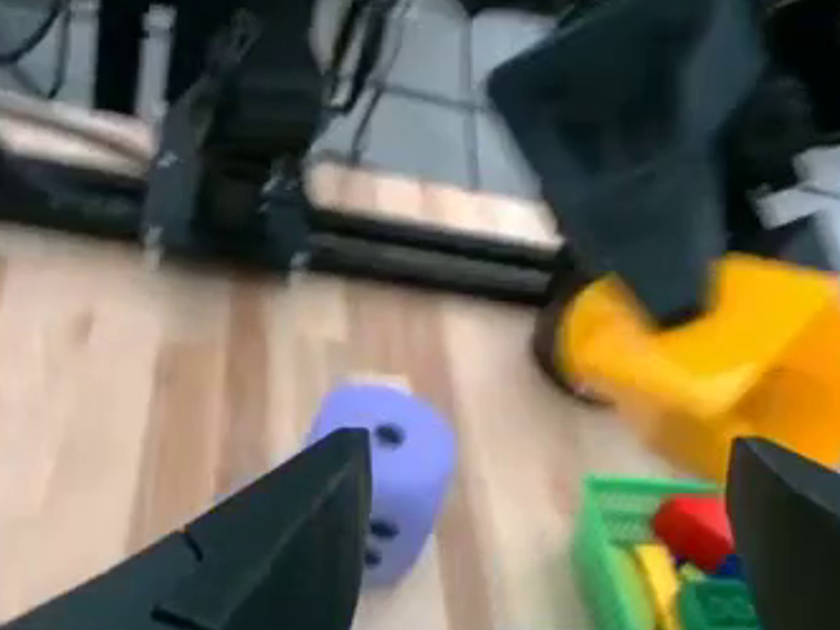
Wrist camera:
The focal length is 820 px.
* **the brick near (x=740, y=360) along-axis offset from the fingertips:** 26 mm
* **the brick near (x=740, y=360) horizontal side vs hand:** right
